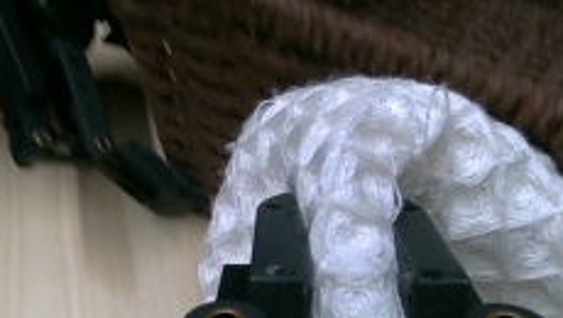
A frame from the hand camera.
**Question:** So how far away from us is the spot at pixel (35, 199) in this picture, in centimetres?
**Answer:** 24.5 cm

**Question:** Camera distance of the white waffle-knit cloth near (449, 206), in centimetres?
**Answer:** 9.6 cm

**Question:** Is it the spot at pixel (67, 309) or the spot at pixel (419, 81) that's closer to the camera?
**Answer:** the spot at pixel (419, 81)

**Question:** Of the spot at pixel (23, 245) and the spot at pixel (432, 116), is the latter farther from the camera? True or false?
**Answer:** false

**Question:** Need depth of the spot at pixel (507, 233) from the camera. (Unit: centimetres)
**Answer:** 9.2 cm

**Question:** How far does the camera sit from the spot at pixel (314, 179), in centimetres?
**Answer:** 9.2 cm

